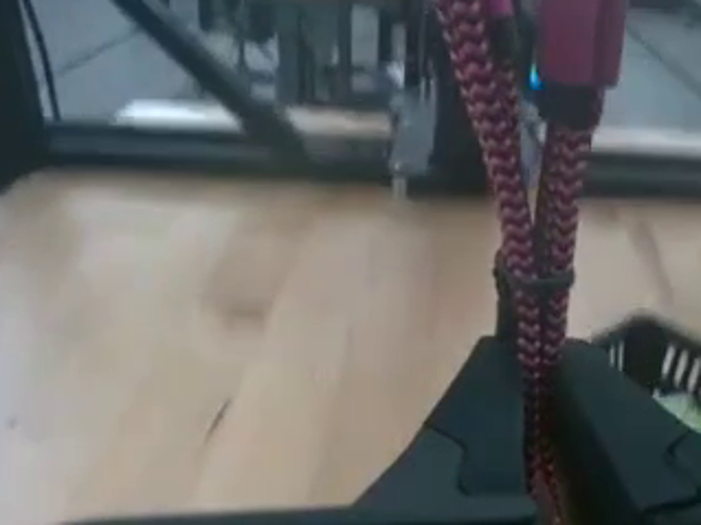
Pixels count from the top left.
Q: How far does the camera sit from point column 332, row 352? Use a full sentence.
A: The picture puts point column 332, row 352 at a depth of 391 millimetres.
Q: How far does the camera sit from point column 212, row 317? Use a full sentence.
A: The picture puts point column 212, row 317 at a depth of 426 millimetres.
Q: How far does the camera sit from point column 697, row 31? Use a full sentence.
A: The picture puts point column 697, row 31 at a depth of 4393 millimetres.
